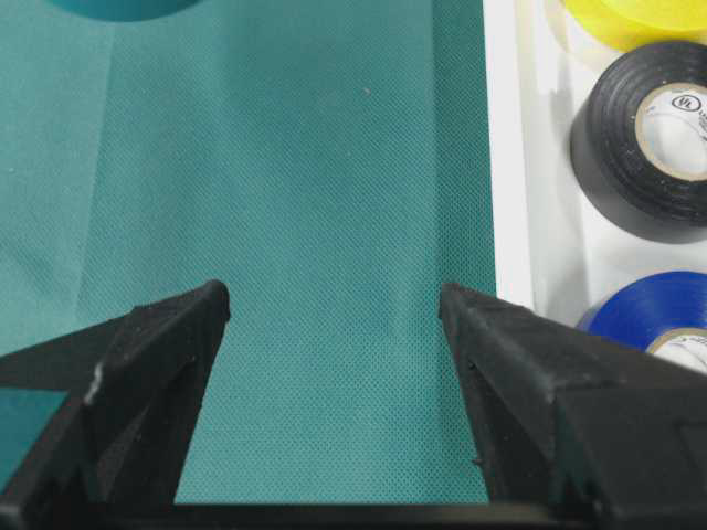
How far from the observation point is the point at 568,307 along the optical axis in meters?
0.249

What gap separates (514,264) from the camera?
0.209 m

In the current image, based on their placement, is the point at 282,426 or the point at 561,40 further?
the point at 561,40

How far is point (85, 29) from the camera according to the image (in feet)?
0.905

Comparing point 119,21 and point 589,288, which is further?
point 119,21

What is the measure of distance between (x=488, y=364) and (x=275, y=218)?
0.150 meters

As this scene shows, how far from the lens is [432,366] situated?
0.245 meters

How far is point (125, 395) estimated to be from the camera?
9.8 cm

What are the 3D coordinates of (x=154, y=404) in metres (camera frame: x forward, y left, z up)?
(0.126, 0.034, -0.023)

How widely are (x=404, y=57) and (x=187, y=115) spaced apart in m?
0.085

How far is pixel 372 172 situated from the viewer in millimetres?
263

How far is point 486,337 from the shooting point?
12.0cm

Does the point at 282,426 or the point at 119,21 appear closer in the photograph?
the point at 282,426

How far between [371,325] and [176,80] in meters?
0.119

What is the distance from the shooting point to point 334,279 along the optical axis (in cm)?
25.2

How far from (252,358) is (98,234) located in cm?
7.1

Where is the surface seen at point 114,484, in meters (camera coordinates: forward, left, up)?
(0.117, 0.038, -0.034)
